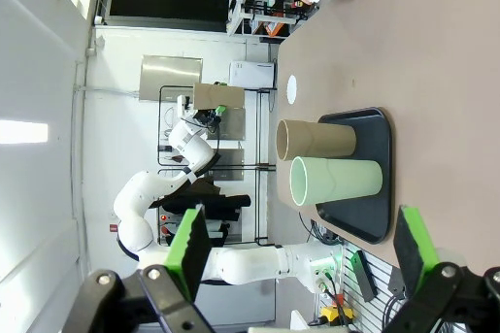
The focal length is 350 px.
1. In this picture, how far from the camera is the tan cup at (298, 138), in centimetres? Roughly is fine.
68 cm or so.
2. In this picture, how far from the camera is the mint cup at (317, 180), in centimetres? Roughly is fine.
58 cm or so.
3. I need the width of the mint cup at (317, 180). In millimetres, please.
73 mm wide.
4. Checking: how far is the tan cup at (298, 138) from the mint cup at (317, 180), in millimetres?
~124 mm
